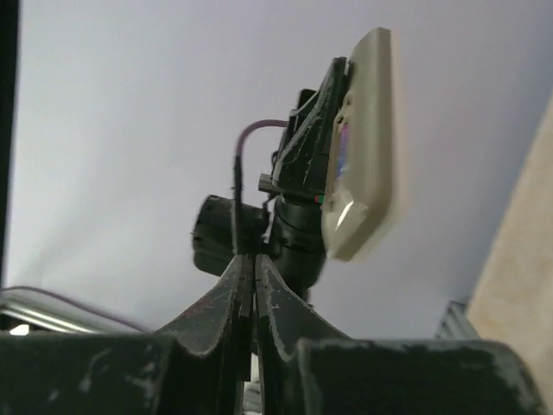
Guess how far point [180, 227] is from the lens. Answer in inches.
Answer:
28.9 inches
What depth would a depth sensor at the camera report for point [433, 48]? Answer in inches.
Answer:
23.7 inches
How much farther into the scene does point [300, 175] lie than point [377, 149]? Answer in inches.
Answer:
3.8 inches
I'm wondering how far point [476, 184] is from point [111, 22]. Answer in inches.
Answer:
27.6 inches
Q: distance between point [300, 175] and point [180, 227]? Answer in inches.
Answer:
21.1 inches
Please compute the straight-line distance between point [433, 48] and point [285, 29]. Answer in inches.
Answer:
9.5 inches
